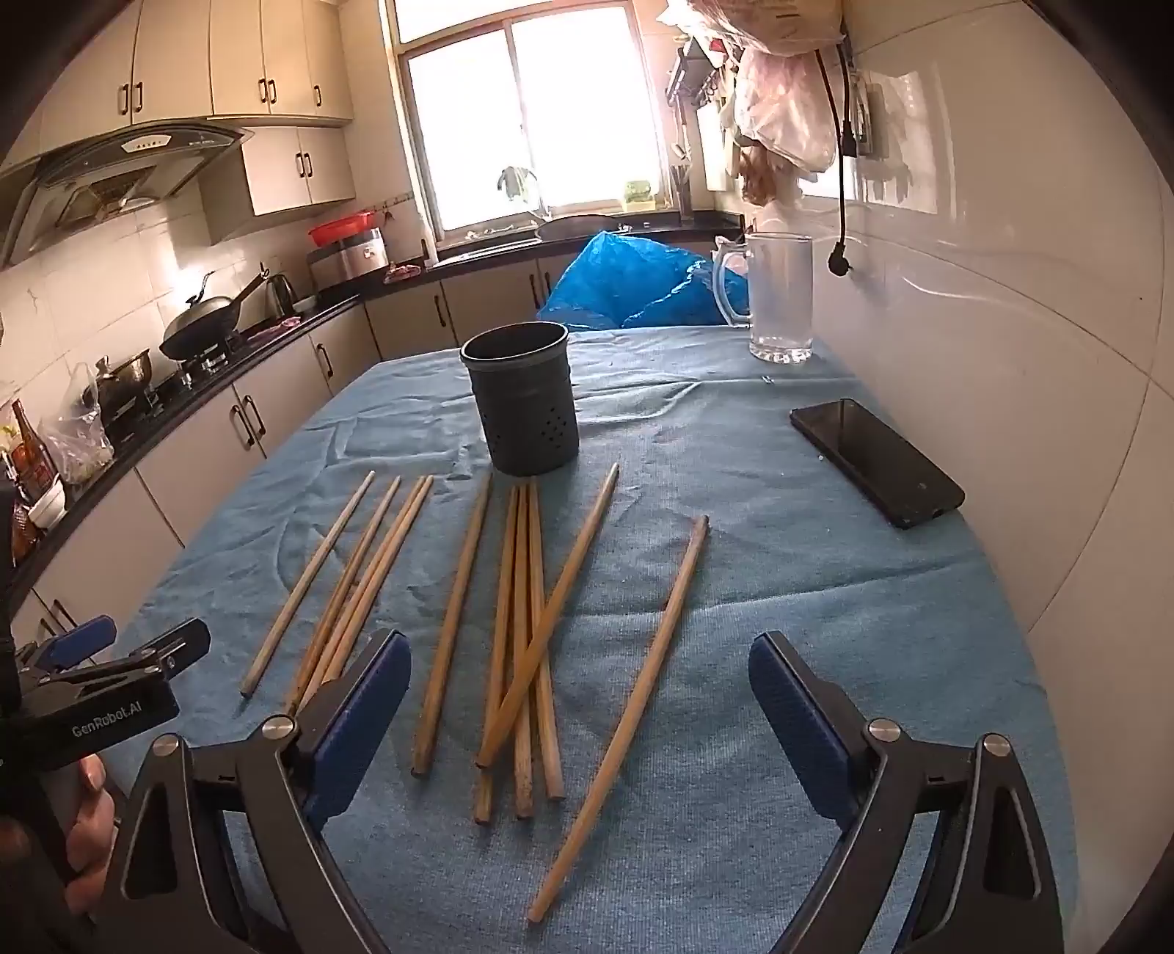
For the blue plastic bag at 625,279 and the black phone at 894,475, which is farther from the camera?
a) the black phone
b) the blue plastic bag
b) the blue plastic bag

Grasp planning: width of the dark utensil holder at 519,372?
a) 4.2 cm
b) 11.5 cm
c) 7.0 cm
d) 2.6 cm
c) 7.0 cm

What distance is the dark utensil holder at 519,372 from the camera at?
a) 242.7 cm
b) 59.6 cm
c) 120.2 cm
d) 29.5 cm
d) 29.5 cm

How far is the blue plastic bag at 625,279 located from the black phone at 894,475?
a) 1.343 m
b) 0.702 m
b) 0.702 m

